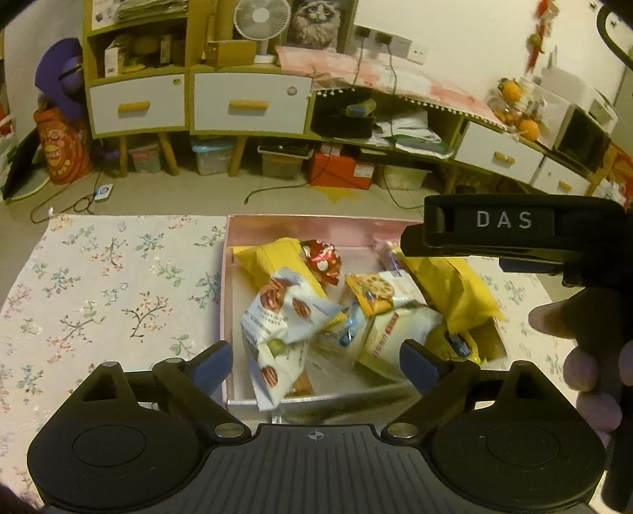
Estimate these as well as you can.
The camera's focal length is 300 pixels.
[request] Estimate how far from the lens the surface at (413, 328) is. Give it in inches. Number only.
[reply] 9.9
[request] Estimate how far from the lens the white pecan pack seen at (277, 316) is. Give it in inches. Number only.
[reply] 7.1
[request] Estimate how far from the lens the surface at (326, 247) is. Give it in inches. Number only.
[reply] 11.3
